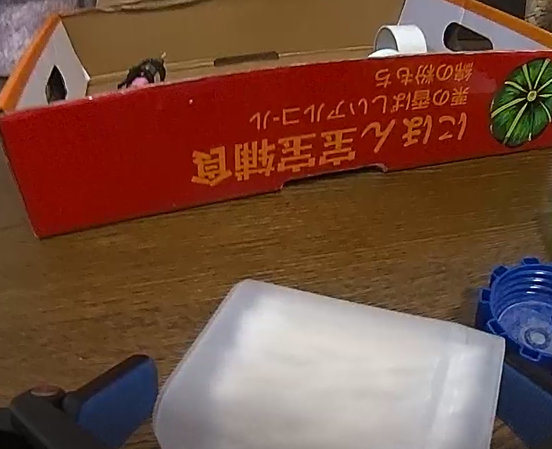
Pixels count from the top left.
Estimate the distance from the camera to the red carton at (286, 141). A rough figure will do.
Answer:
About 258 mm.
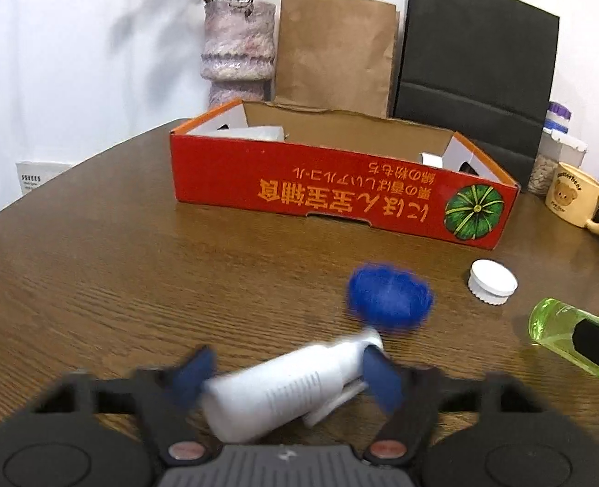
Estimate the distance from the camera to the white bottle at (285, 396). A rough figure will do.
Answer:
About 126 mm.
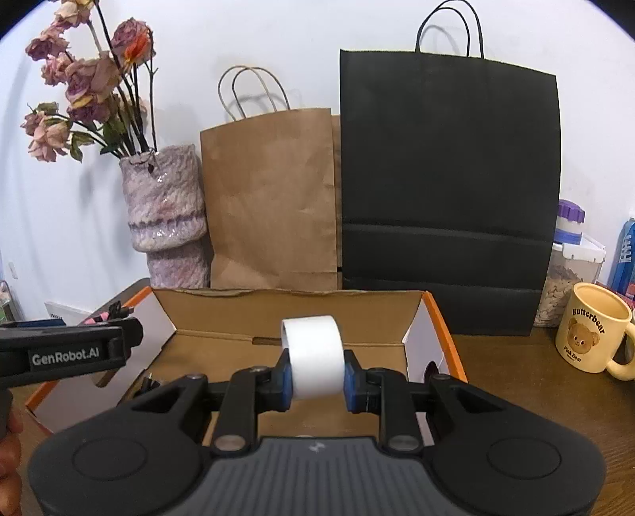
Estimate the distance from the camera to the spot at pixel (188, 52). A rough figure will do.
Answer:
About 350 mm.
